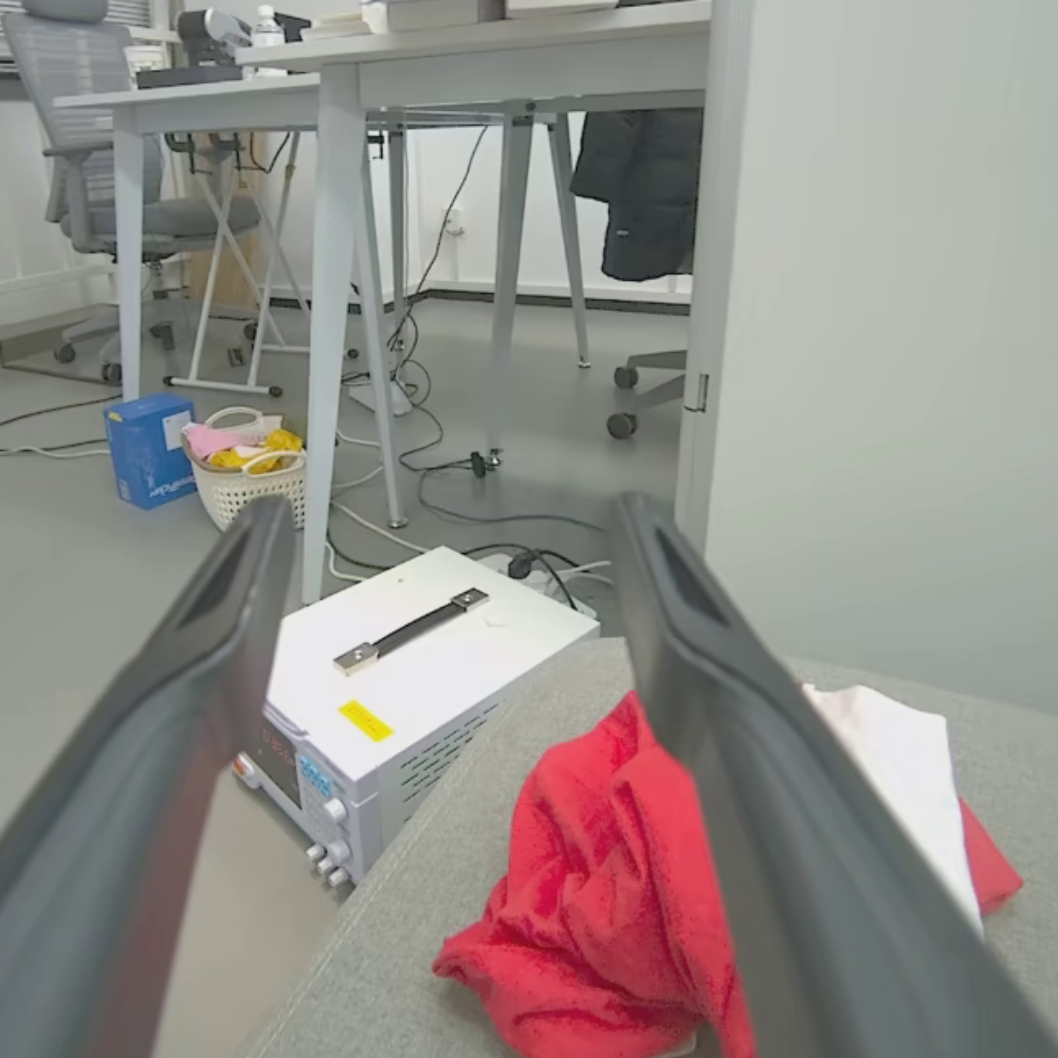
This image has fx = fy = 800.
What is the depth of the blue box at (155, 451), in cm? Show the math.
Actual size ≈ 21.3 cm
Opposite edges: (145, 396), (166, 503)
Size in pixels = √((166 - 145)² + (503 - 396)²) = 109 px
Depth = focal length × actual size / size in pixels = 800 × 21.3 / 109 = 156.3 cm
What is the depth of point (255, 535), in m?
0.097
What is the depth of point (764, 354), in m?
0.642
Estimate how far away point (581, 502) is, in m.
1.489
